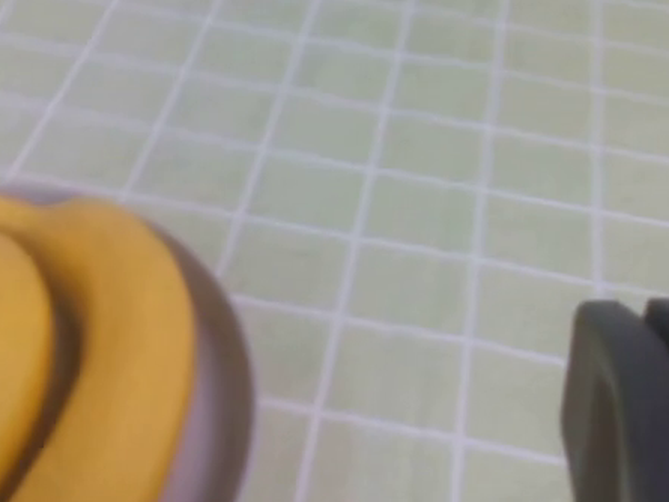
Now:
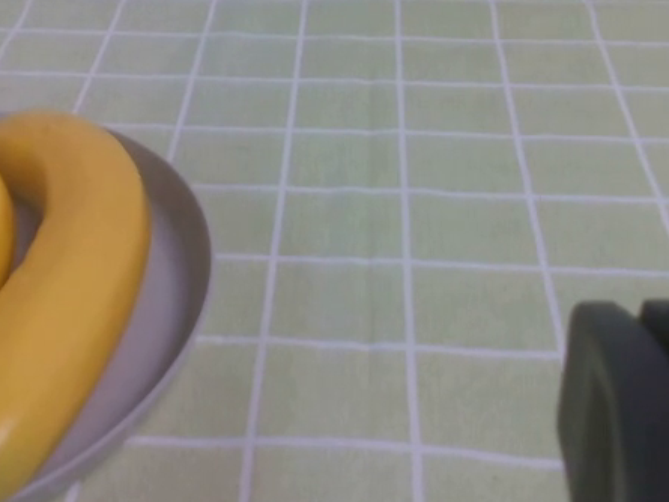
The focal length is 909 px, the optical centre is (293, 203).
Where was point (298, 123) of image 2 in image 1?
[366, 231]
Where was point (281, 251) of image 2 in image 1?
[328, 404]
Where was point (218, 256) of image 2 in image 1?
[262, 402]
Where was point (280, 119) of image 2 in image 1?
[348, 220]
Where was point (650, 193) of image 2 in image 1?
out of view
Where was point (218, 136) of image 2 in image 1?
[280, 233]
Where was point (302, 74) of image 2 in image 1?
[380, 162]
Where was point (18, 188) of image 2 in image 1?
[63, 300]
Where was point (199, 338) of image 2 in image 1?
out of view
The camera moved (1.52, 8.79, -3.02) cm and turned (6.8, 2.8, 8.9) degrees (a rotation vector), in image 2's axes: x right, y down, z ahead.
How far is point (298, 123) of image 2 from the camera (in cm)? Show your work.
In image 1: (366, 231)
Lens distortion: small
Without the rotation = (366, 231) rotated by (-6.8, -2.8, -8.9) degrees = (334, 331)
Parallax in y = 331 - 123 = 208 px
Pixels from centre = 331 - 203 = 128 px
Depth = (focal length · move down - pixels from centre · move ahead) / parallax = (909 · 8.79 - 128 · (-3.02)) / 208 = (7990.11 - (-386.56)) / 208 = 8376.67 / 208 = 40.3 cm
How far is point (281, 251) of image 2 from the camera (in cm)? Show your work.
In image 1: (328, 404)
Lens distortion: small
Without the rotation = (328, 404) rotated by (-6.8, -2.8, -8.9) degrees = (324, 515)
Parallax in y = 515 - 251 = 264 px
Pixels from centre = 515 - 203 = 312 px
Depth = (focal length · move down - pixels from centre · move ahead) / parallax = (909 · 8.79 - 312 · (-3.02)) / 264 = (7990.11 - (-942.24)) / 264 = 8932.35 / 264 = 33.8 cm
